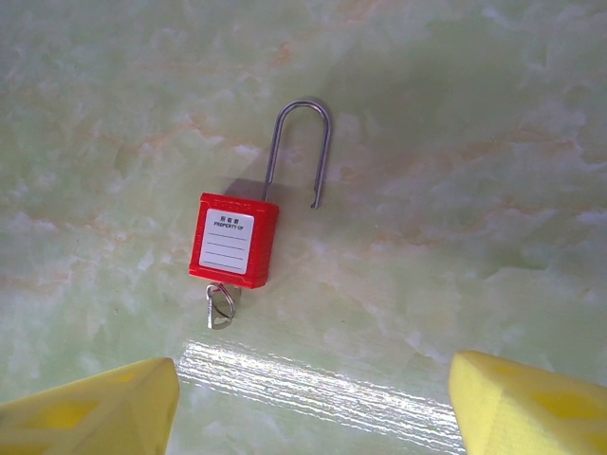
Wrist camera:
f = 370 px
I want to know the distance between the gripper fingertips and the white label seen at (229, 231). Answer: 11.2 centimetres
